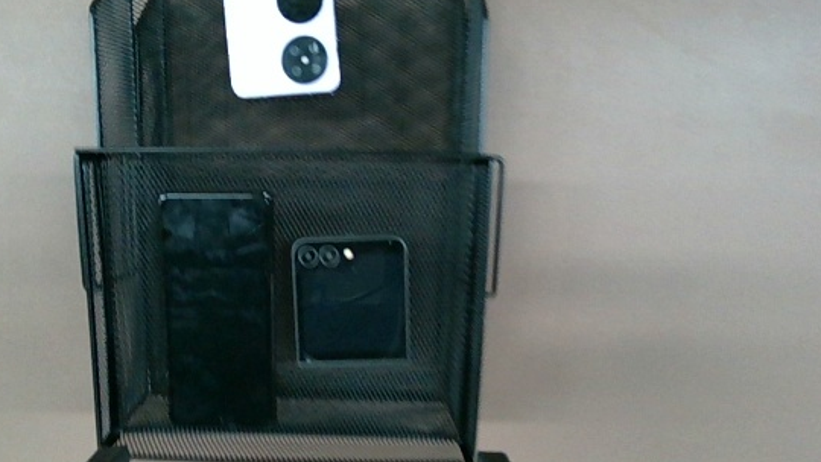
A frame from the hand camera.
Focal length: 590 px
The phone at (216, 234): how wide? 6.7cm
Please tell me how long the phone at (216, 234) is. 15.5cm
